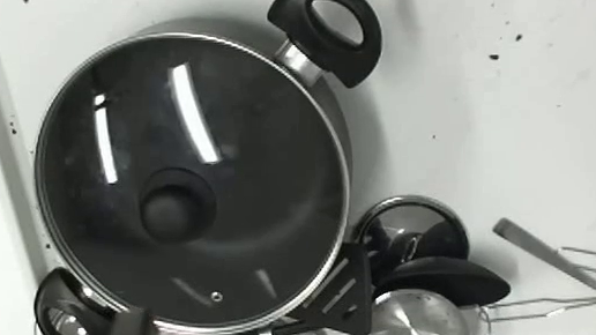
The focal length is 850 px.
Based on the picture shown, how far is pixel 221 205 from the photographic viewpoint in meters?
0.675

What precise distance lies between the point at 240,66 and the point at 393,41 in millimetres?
149

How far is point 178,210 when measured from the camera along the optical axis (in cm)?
59.6

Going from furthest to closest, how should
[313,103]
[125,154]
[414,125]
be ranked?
[414,125] > [125,154] > [313,103]

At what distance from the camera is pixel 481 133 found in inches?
28.22

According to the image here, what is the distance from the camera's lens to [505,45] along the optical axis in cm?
68.9

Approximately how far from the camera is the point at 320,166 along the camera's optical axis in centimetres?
64.7

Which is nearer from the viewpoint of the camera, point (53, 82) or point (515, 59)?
point (515, 59)

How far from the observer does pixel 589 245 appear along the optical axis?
74.0 centimetres

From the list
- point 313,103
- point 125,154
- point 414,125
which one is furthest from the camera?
point 414,125

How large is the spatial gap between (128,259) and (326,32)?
10.24 inches

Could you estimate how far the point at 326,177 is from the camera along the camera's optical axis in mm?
650

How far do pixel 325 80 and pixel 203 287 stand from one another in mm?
203

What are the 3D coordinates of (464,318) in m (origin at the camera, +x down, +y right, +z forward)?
(0.133, 0.146, 0.751)

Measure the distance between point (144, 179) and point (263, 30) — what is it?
15.1 centimetres

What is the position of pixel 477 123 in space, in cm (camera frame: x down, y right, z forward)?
(-3.5, 14.5, 71.4)

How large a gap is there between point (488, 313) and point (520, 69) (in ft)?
0.724

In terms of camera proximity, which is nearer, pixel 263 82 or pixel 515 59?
pixel 263 82

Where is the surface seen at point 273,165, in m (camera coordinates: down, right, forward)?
(-0.001, -0.020, 0.656)

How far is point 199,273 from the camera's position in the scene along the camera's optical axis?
71.6 cm

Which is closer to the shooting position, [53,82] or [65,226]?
[65,226]

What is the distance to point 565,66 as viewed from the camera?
0.688m

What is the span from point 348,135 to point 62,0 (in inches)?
10.47
